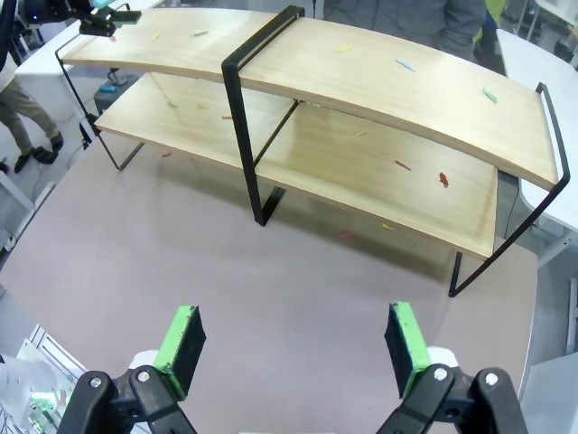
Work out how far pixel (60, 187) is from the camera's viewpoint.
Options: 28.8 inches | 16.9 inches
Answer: 28.8 inches
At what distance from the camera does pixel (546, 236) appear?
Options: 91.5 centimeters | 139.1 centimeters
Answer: 139.1 centimeters
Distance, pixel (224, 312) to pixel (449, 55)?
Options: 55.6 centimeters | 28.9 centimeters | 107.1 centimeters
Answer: 55.6 centimeters
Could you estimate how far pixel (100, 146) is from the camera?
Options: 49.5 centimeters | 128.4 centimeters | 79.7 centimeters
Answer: 79.7 centimeters
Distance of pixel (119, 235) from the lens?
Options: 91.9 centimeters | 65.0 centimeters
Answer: 65.0 centimeters
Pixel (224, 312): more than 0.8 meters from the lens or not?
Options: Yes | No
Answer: No
